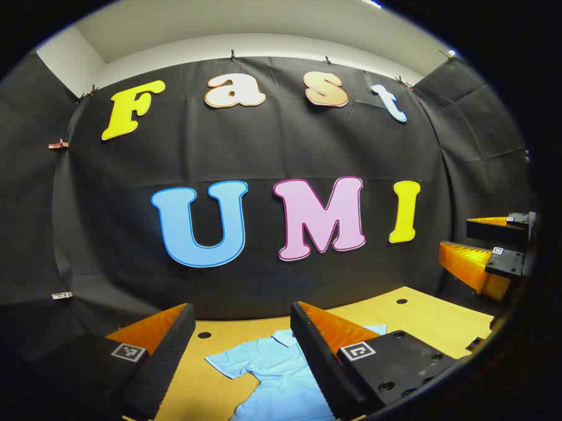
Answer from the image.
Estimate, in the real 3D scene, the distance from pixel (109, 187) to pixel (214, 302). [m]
around 0.647m
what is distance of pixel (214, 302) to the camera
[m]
around 0.642m
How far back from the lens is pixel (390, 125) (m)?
around 0.761m
